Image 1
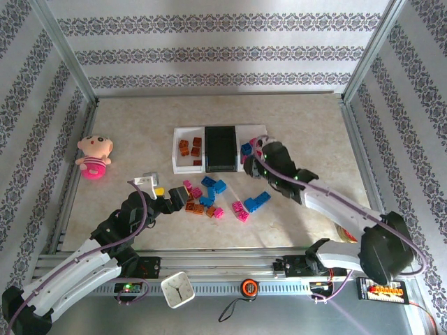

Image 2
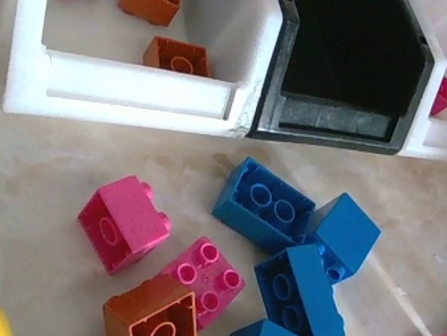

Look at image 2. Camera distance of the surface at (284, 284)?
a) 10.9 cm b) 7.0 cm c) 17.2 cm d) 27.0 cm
d
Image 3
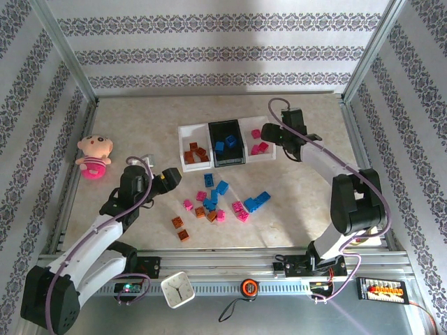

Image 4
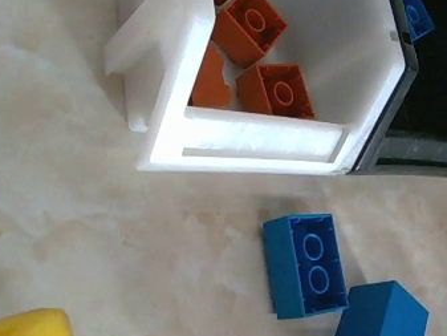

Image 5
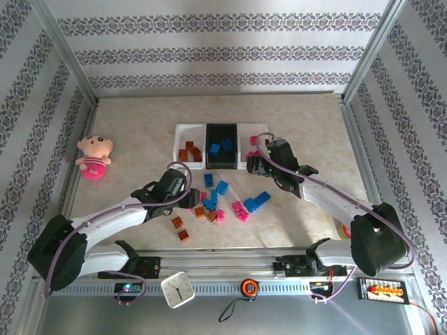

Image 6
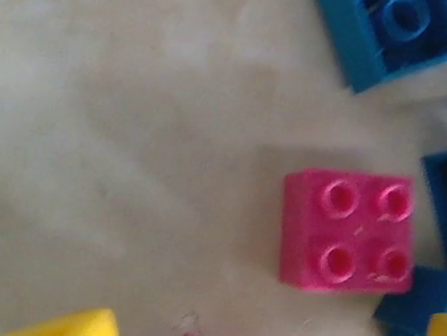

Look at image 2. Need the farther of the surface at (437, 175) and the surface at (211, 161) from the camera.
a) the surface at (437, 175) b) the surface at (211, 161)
a
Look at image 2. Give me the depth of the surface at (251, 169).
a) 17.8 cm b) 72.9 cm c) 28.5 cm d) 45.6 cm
c
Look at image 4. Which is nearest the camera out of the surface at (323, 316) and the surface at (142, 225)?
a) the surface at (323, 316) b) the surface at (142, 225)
b
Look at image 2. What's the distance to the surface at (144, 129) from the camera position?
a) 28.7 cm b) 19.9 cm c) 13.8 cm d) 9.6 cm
a
